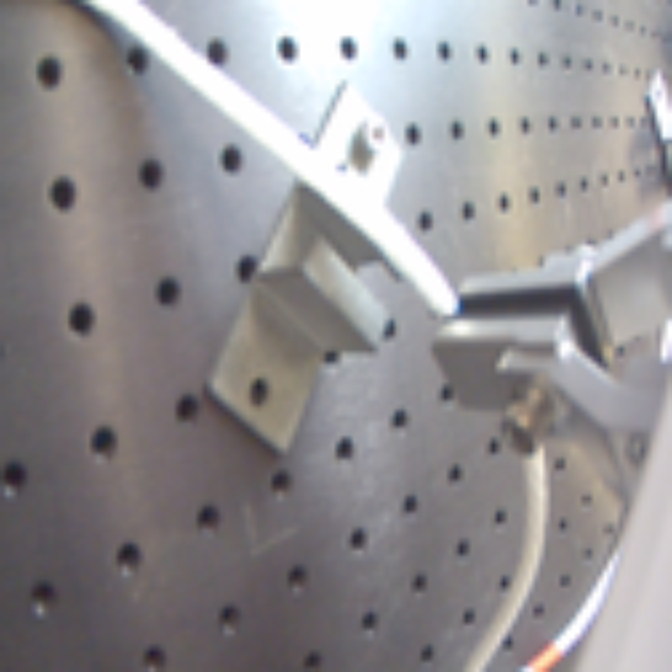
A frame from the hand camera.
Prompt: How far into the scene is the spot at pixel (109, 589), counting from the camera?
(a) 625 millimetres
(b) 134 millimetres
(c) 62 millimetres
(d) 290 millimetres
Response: (b) 134 millimetres

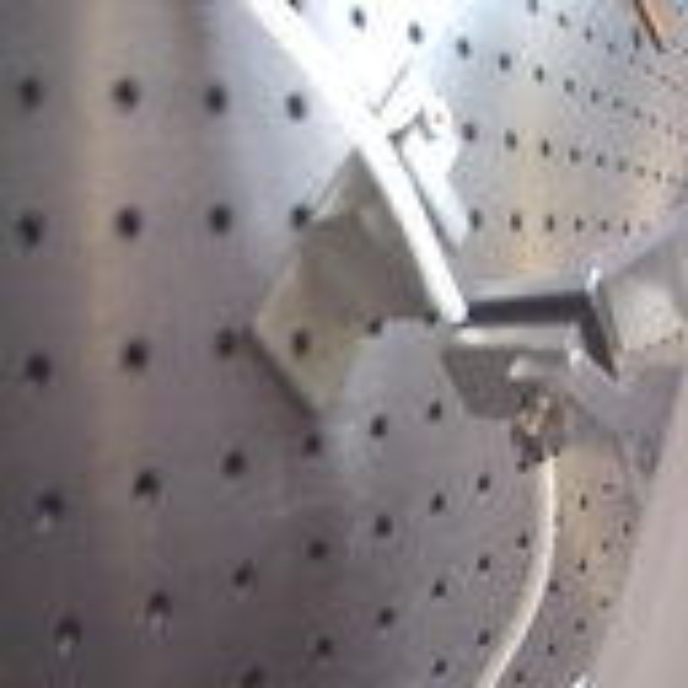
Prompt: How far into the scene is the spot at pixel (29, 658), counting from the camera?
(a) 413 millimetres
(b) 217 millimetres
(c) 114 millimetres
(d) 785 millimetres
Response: (c) 114 millimetres

